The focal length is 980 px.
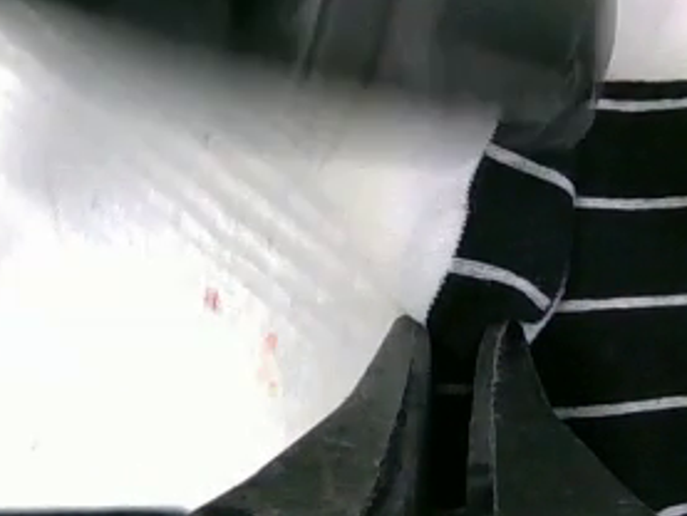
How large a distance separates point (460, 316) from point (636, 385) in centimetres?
3.0

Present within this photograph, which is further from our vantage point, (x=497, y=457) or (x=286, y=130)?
(x=286, y=130)

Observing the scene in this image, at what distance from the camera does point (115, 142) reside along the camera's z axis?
0.544 ft

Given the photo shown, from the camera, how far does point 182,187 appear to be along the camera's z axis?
0.164 m

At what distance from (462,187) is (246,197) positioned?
0.035 m

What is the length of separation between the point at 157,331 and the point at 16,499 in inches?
1.34

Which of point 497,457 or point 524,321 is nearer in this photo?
point 497,457

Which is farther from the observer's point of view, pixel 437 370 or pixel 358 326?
pixel 358 326

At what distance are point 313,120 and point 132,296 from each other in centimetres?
4.1

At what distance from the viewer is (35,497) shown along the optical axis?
0.536 feet

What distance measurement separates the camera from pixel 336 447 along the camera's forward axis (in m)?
0.096

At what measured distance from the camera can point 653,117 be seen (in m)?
0.155

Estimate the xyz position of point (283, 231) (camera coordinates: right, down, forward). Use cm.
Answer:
(-0.9, -0.4, 16.2)

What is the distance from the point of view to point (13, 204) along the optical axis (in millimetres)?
167

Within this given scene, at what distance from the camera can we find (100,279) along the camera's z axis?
165 mm

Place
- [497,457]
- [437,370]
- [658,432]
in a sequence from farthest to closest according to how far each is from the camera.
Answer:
1. [658,432]
2. [437,370]
3. [497,457]

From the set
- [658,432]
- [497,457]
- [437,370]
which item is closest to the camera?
[497,457]

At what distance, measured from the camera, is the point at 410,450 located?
0.096 metres

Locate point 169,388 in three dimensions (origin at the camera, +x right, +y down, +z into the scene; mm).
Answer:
(-27, 21, 162)

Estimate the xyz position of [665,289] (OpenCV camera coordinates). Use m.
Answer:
(0.051, 0.005, 0.151)

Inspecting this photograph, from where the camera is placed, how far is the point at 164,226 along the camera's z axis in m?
0.164

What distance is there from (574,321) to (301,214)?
0.155 ft
